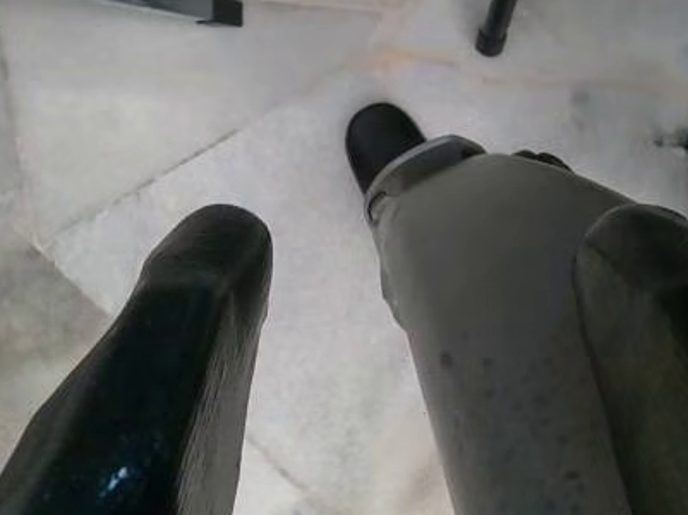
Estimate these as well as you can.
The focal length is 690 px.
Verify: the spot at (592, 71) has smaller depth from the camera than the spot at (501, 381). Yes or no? No.
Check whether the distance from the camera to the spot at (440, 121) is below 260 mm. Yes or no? No.
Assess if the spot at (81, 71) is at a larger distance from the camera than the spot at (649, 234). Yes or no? Yes.
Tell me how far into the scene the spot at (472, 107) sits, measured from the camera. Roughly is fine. About 560 mm from the camera.
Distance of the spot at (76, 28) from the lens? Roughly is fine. It's about 550 mm away.
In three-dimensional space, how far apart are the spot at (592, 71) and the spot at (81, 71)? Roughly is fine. ~419 mm
